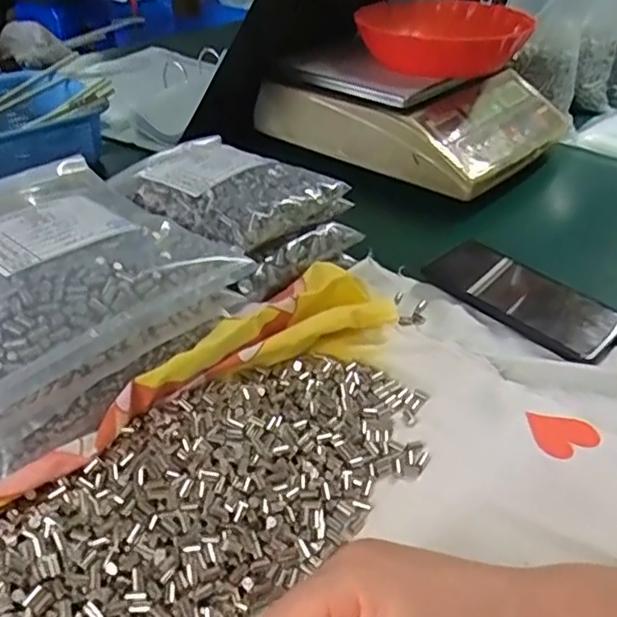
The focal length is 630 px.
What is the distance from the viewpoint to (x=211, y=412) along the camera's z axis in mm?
408

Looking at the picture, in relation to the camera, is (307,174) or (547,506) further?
(307,174)

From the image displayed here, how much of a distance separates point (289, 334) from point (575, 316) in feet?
0.770

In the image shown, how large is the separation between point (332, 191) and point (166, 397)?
22.1cm

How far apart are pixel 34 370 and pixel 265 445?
0.142m

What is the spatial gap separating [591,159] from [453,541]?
63.5 cm

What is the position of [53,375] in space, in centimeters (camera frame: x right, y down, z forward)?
(-14.7, 3.9, 36.0)

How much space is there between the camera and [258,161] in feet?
1.747

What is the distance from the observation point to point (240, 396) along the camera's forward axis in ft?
1.377

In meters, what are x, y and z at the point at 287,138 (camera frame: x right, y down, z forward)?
(-0.027, -0.214, 0.787)

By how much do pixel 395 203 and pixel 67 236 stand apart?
0.426m

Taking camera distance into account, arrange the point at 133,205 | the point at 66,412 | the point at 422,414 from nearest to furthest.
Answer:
the point at 66,412 < the point at 422,414 < the point at 133,205

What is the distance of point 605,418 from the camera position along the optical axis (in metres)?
0.426

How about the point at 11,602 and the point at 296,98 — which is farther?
the point at 296,98

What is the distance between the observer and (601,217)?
2.730ft

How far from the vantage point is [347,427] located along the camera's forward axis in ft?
1.355

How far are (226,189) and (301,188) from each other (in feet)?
0.203

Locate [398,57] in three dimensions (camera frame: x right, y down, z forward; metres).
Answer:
(0.104, -0.291, 0.724)

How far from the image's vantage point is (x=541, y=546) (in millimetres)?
352

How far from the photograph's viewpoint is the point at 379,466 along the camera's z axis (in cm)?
39.6

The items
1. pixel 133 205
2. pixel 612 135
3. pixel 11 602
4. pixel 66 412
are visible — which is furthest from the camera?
pixel 612 135

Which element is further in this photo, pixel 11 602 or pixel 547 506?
pixel 547 506

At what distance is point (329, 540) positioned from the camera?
1.155ft
